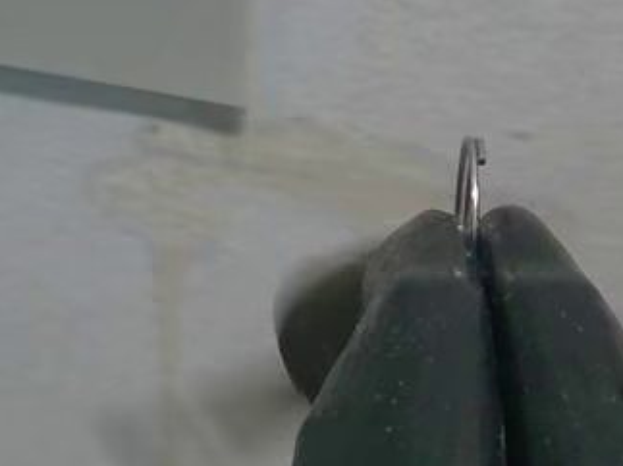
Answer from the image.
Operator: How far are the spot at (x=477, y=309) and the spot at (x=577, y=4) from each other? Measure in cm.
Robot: 21.1
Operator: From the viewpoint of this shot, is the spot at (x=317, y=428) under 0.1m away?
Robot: Yep.
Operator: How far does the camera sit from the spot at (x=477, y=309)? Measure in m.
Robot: 0.072
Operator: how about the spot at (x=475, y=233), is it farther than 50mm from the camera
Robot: Yep.
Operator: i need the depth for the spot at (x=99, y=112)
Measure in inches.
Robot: 12.3
